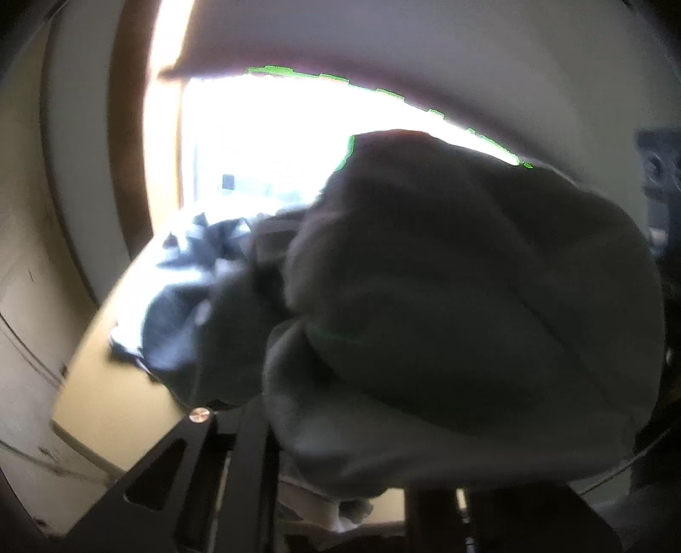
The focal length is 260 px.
what depth is the spot at (288, 380) at
Measure in meters.
0.071 m

As seen in the photo, which lies farther from the camera: the spot at (138, 163) or the spot at (444, 359)?
the spot at (138, 163)

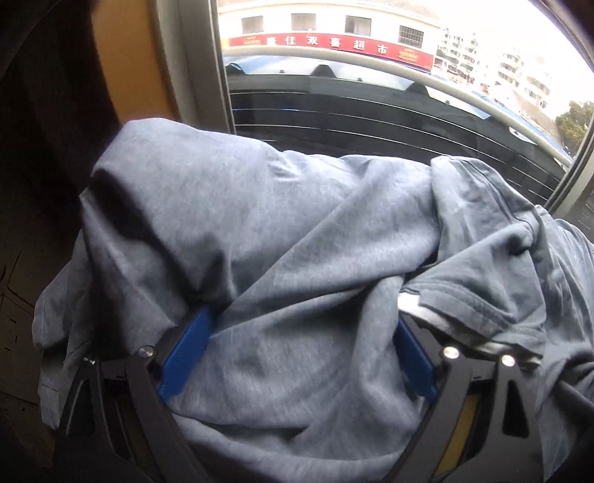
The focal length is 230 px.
what depth is the spot at (462, 120) at
Measure in meters.
0.342 m

As seen in the photo, which lies farther from the camera: the spot at (424, 353) or the spot at (369, 273)?
the spot at (369, 273)

